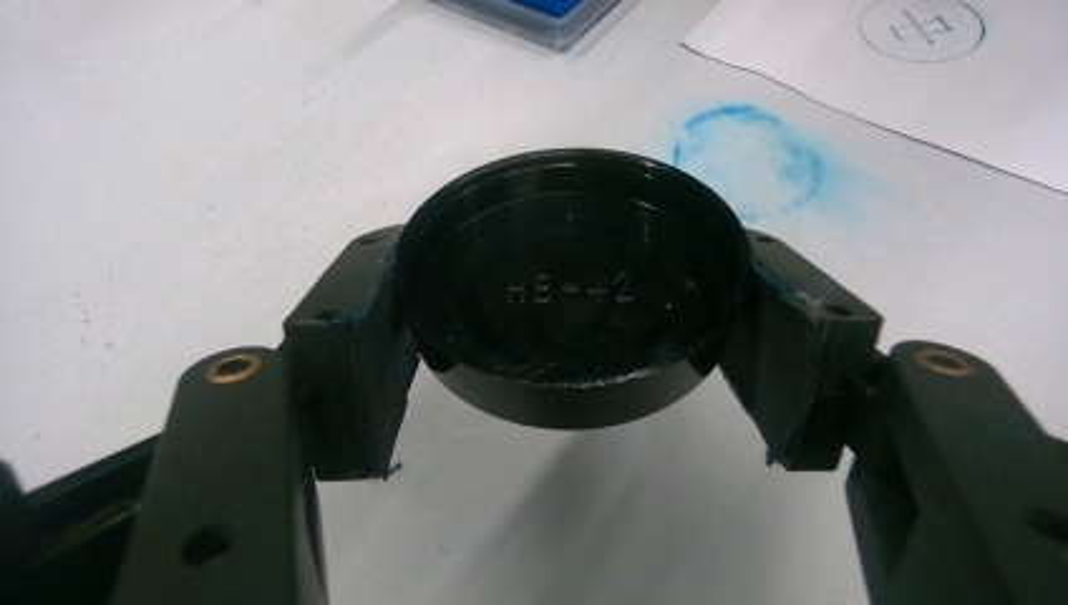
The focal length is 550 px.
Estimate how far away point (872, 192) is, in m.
0.162
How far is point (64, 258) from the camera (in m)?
0.192
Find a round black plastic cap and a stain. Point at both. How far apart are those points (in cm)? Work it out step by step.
Round black plastic cap: at (573, 253), depth ≈ 10.6 cm
Stain: at (739, 149), depth ≈ 17.7 cm
Offset across the image ≈ 7.2 cm
Depth offset = 17.7 - 10.6 = 7.1 cm
Distance = √(offset across the image² + depth offset²) = √(7.2² + 7.1²) = 10.1 cm
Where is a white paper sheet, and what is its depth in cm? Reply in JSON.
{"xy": [943, 69], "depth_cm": 18.3}
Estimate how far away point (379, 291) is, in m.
0.085
